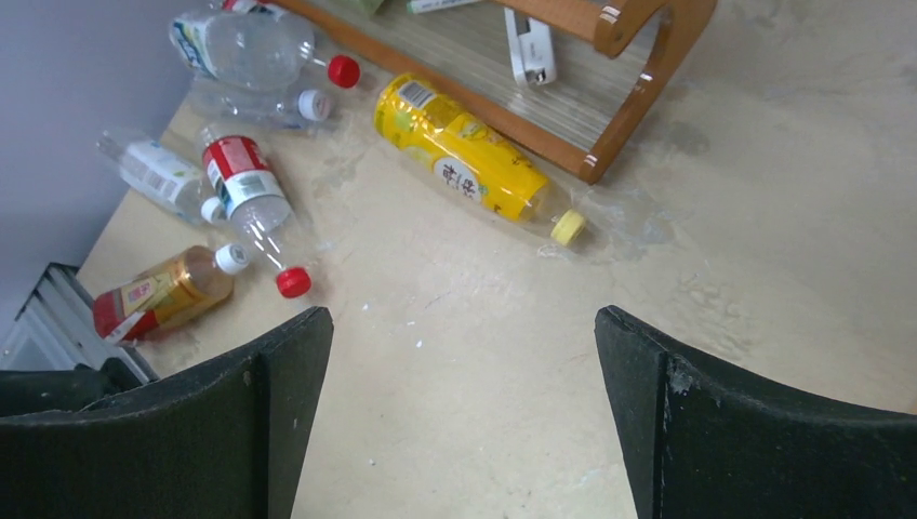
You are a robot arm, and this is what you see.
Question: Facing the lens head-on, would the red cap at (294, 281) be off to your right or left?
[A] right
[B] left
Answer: [A]

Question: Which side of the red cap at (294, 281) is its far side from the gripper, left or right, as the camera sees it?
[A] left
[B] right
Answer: [A]

